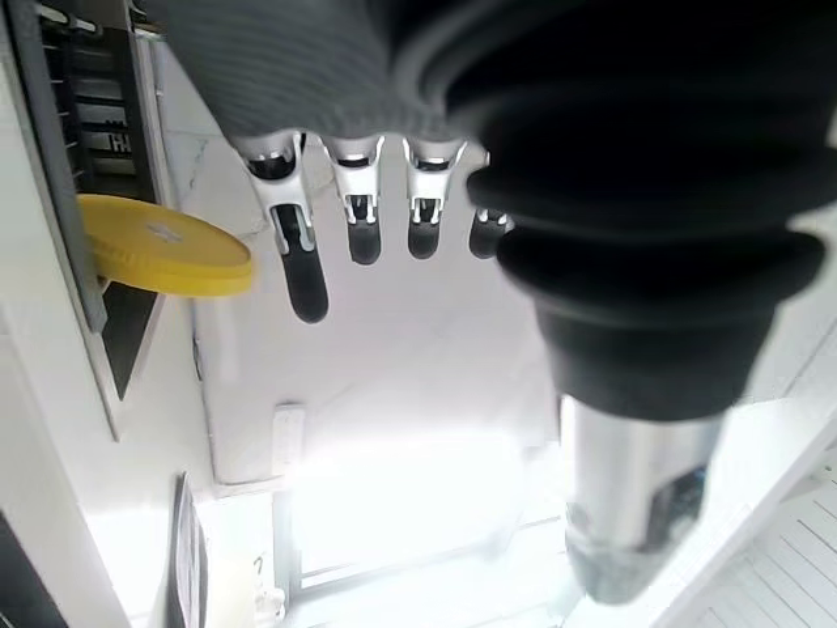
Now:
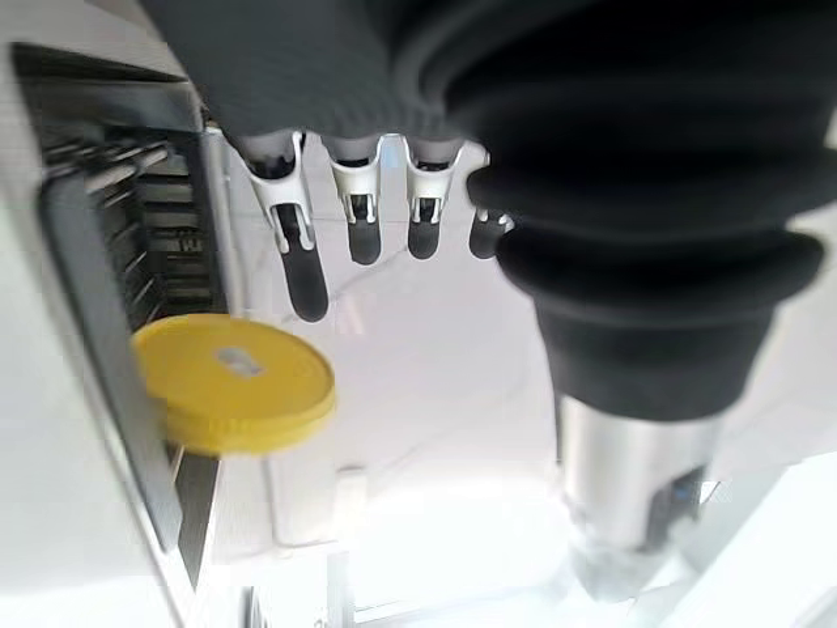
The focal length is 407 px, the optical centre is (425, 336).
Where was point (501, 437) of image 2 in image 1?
[432, 377]
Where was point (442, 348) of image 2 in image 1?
[371, 284]
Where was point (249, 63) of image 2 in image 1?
on the gripper
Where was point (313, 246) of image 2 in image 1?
on the gripper
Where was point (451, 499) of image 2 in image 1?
[388, 439]
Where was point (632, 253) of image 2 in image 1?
on the gripper
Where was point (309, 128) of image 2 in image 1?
on the gripper
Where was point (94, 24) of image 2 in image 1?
out of view
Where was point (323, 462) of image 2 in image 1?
[261, 395]
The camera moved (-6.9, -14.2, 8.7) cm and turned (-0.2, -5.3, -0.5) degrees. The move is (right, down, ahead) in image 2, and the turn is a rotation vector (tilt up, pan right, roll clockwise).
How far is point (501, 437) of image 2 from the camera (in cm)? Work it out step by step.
Same point in image 1: (432, 377)
Lens distortion: small
With the camera's turn undone = (432, 377) rotated by (0.2, 5.3, 0.5) degrees = (469, 376)
Shift in y = 376 - 437 = -61 px
Pixels from centre = 376 - 336 = 40 px
Depth = (focal length * move down - pixels from centre * move ahead) / shift = (407 * (-14.2) - 40 * 8.7) / (-61) = (-5779.4 - 348) / (-61) = -6127.4 / (-61) = 100.4 cm
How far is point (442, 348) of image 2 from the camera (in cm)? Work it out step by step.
Same point in image 1: (371, 284)
Lens distortion: small
With the camera's turn undone = (371, 284) rotated by (0.2, 5.3, 0.5) degrees = (409, 283)
Shift in y = 283 - 348 = -65 px
Pixels from centre = 283 - 336 = -53 px
Depth = (focal length * move down - pixels from centre * move ahead) / shift = (407 * (-14.2) - (-53) * 8.7) / (-65) = (-5779.4 - (-461.1)) / (-65) = -5318.3 / (-65) = 81.8 cm
